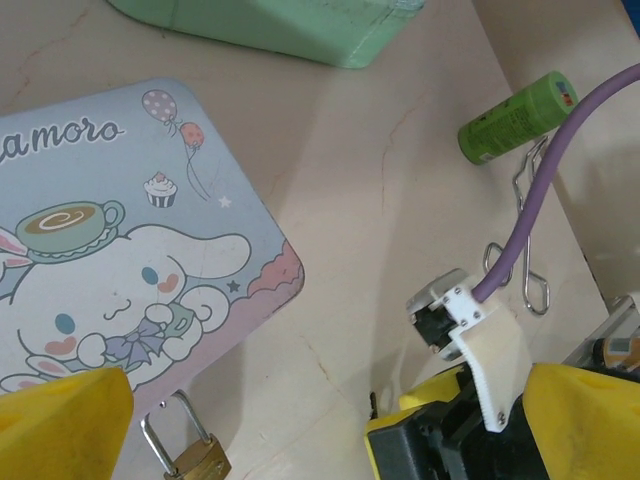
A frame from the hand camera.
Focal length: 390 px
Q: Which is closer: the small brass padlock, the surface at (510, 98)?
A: the small brass padlock
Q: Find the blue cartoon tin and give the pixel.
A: (121, 251)
